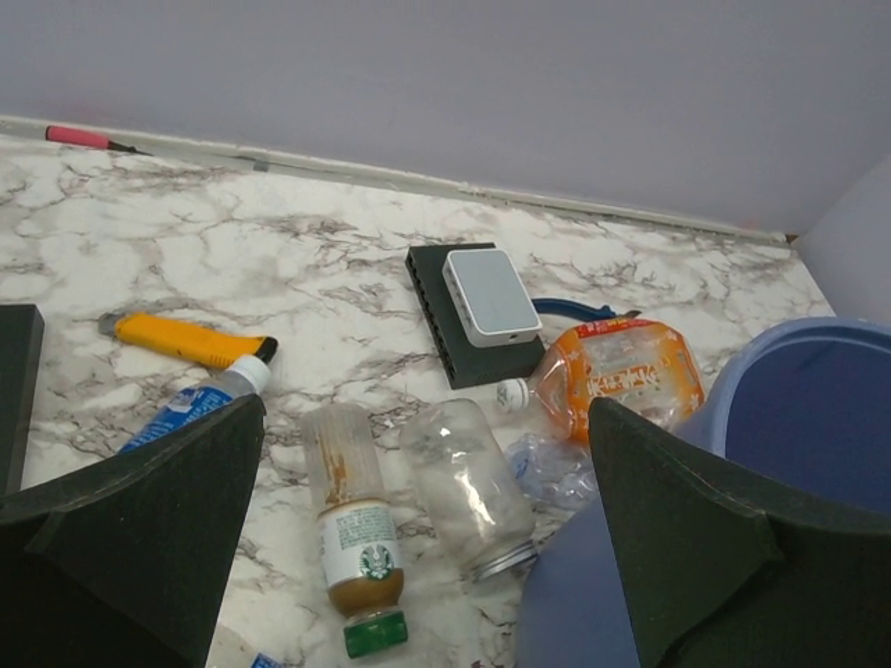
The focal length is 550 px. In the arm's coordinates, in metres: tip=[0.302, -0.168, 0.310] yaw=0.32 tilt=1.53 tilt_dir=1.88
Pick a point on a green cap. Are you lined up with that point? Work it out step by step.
Green cap: at (369, 636)
Spot straight below the gripper: (319, 619)
Offset right in the image ≈ 0.028 m
Offset up in the image ≈ -0.016 m
Image right, in the arm's axes = (cos(yaw), sin(yaw)) = (cos(0.32), sin(0.32)) = (0.949, 0.315)
Image up, in the arm's axes = (-sin(yaw), cos(yaw)) = (-0.315, 0.949)
Move = offset right × image right + offset up × image up = 0.028 × (0.949, 0.315) + (-0.016) × (-0.315, 0.949) = (0.032, -0.006) m
Goal = tip + move = (0.302, -0.168) + (0.032, -0.006) = (0.334, -0.174) m
Length of the move = √(0.032² + (-0.006)²) = 0.033 m
Lined up (within 0.02 m)? 0.033 ≥ 0.02, so no
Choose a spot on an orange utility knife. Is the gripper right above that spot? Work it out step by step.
Orange utility knife: at (190, 341)
Spot straight below the gripper: (319, 619)
Offset right in the image ≈ -0.134 m
Offset up in the image ≈ 0.195 m
Image right, in the arm's axes = (cos(yaw), sin(yaw)) = (cos(0.32), sin(0.32)) = (0.949, 0.315)
Image up, in the arm's axes = (-sin(yaw), cos(yaw)) = (-0.315, 0.949)
Move = offset right × image right + offset up × image up = -0.134 × (0.949, 0.315) + 0.195 × (-0.315, 0.949) = (-0.189, 0.143) m
Goal = tip + move = (0.302, -0.168) + (-0.189, 0.143) = (0.113, -0.025) m
Length of the move = √((-0.189)² + 0.143²) = 0.237 m
Lined up (within 0.02 m)? 0.237 ≥ 0.02, so no
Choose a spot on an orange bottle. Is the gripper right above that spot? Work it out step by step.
Orange bottle: at (632, 361)
Spot straight below the gripper: (319, 619)
Offset right in the image ≈ 0.254 m
Offset up in the image ≈ 0.222 m
Image right, in the arm's axes = (cos(yaw), sin(yaw)) = (cos(0.32), sin(0.32)) = (0.949, 0.315)
Image up, in the arm's axes = (-sin(yaw), cos(yaw)) = (-0.315, 0.949)
Move = offset right × image right + offset up × image up = 0.254 × (0.949, 0.315) + 0.222 × (-0.315, 0.949) = (0.171, 0.291) m
Goal = tip + move = (0.302, -0.168) + (0.171, 0.291) = (0.473, 0.123) m
Length of the move = √(0.171² + 0.291²) = 0.338 m
Lined up (within 0.02 m)? 0.338 ≥ 0.02, so no
